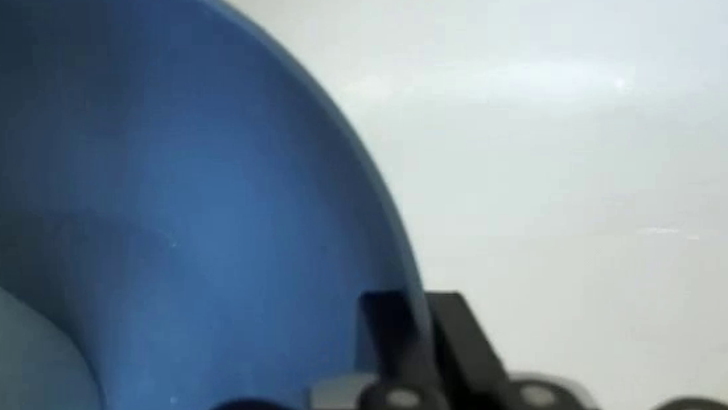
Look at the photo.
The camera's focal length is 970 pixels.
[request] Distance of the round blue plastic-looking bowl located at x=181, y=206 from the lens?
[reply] 213 millimeters.
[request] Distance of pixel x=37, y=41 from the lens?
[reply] 189 millimeters.
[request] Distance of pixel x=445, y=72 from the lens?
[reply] 442 millimeters.
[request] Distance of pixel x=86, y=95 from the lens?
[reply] 199 millimeters.
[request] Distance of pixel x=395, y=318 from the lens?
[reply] 158 millimeters.
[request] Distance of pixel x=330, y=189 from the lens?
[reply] 188 millimeters.
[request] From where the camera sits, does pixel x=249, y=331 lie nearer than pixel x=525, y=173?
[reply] Yes.
